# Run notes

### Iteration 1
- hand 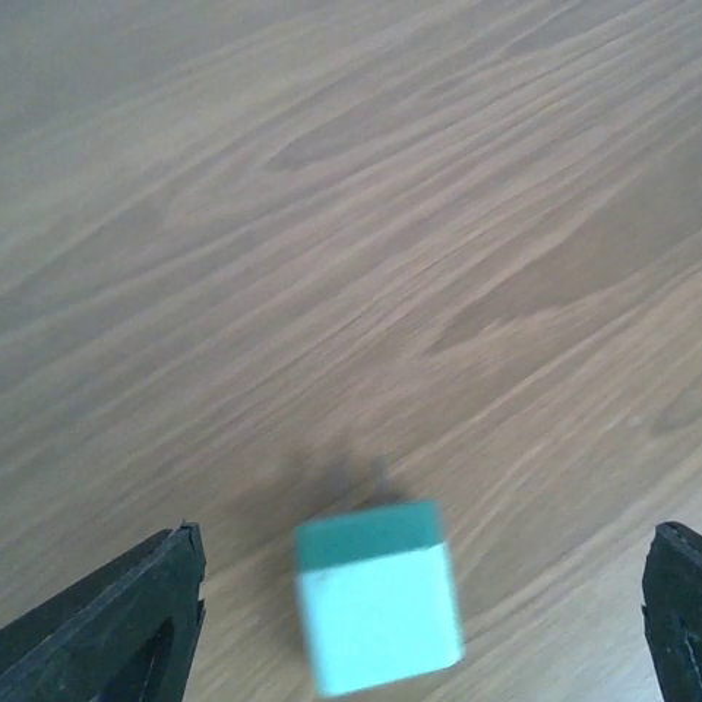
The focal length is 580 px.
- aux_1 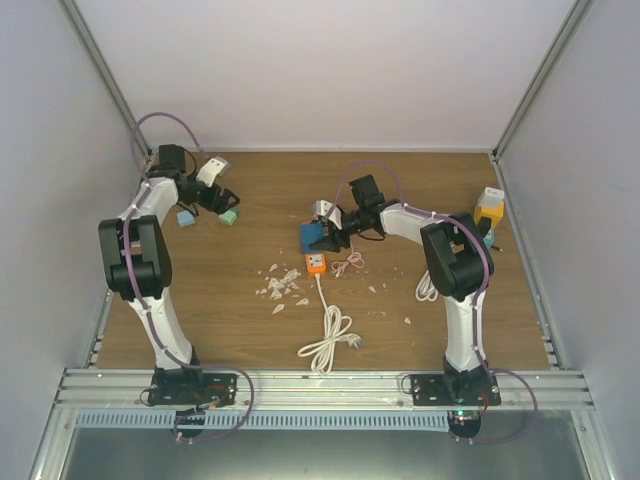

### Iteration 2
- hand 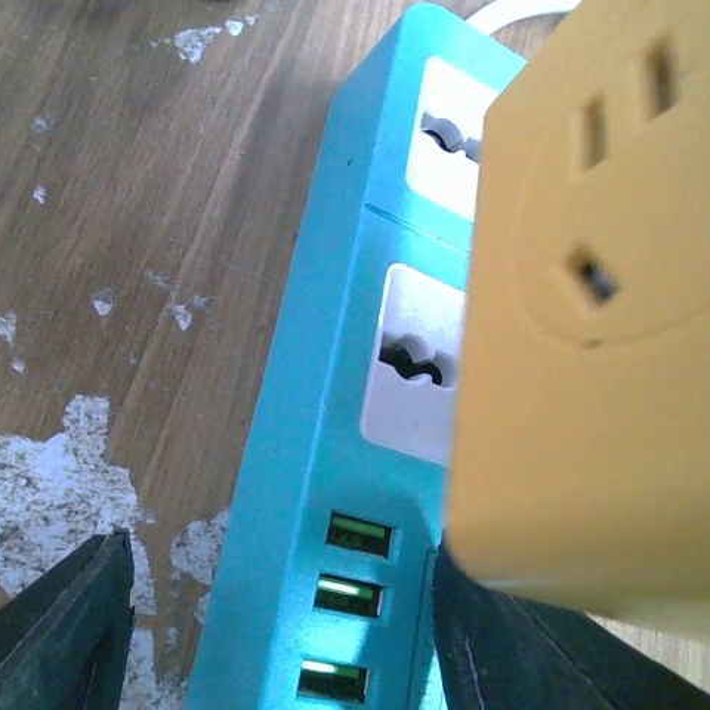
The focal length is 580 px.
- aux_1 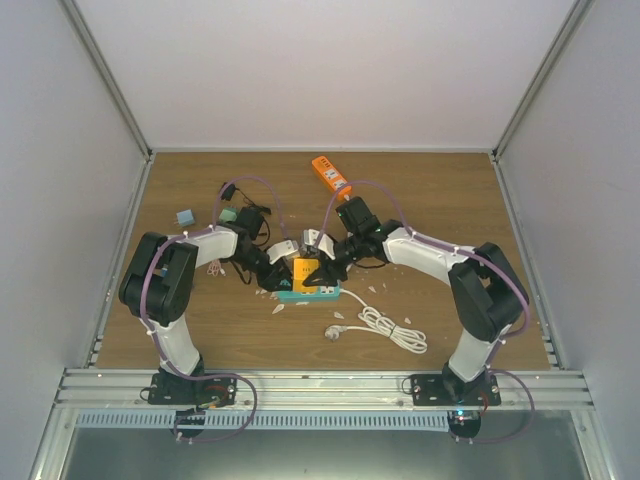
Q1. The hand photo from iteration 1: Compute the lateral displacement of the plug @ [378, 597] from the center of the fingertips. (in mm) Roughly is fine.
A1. 11 mm left

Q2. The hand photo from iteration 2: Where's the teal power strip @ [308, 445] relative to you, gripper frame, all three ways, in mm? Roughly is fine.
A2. 5 mm right / 19 mm up / 8 mm forward

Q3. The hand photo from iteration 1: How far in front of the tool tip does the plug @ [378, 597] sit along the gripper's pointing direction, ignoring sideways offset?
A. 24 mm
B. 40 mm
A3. B. 40 mm

